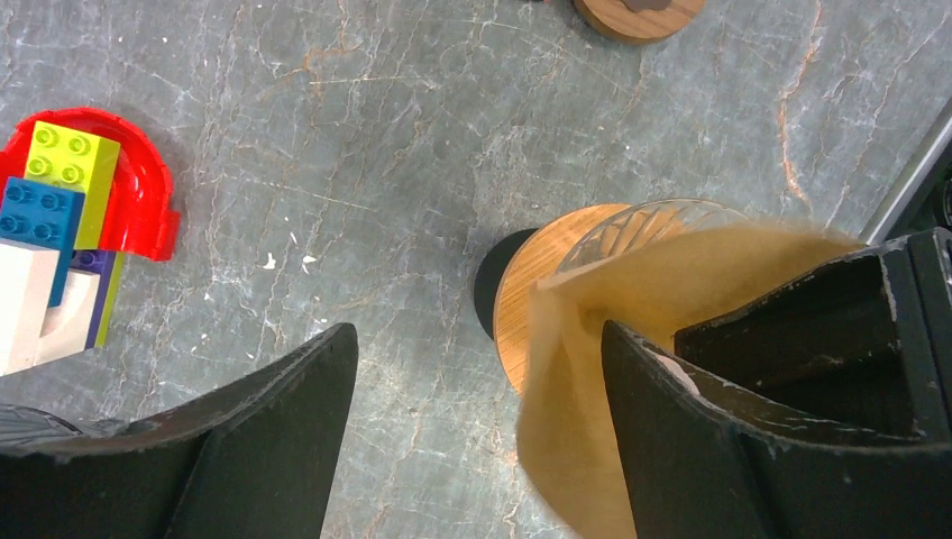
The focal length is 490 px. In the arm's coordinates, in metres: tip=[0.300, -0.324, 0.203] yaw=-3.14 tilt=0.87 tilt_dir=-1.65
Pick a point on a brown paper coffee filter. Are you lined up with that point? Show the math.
Brown paper coffee filter: pixel (751, 261)
Going straight down, the gripper lands at: (451, 294)
Offset right in the picture ≈ 0.077 m
Offset up in the picture ≈ 0.022 m
Picture right, in the arm's axes = (cos(yaw), sin(yaw)) = (cos(-3.14), sin(-3.14)) = (-1.000, -0.002)
Picture up, in the arm's axes = (-sin(yaw), cos(yaw)) = (0.002, -1.000)
Move = offset right × picture right + offset up × picture up = 0.077 × (-1.000, -0.002) + 0.022 × (0.002, -1.000) = (-0.077, -0.022) m
Goal = tip + move = (0.300, -0.324) + (-0.077, -0.022) = (0.223, -0.346) m
Length of the move = √((-0.077)² + (-0.022)²) = 0.080 m
Lined up (within 0.02 m)? 0.080 ≥ 0.02, so no
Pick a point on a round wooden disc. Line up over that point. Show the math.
Round wooden disc: pixel (635, 27)
Going straight down, the gripper lands at: (451, 294)
Offset right in the picture ≈ 0.121 m
Offset up in the picture ≈ 0.177 m
Picture right, in the arm's axes = (cos(yaw), sin(yaw)) = (cos(-3.14), sin(-3.14)) = (-1.000, -0.002)
Picture up, in the arm's axes = (-sin(yaw), cos(yaw)) = (0.002, -1.000)
Move = offset right × picture right + offset up × picture up = 0.121 × (-1.000, -0.002) + 0.177 × (0.002, -1.000) = (-0.121, -0.177) m
Goal = tip + move = (0.300, -0.324) + (-0.121, -0.177) = (0.179, -0.501) m
Length of the move = √((-0.121)² + (-0.177)²) = 0.214 m
Lined up before the move (within 0.02 m)? 0.214 ≥ 0.02, so no
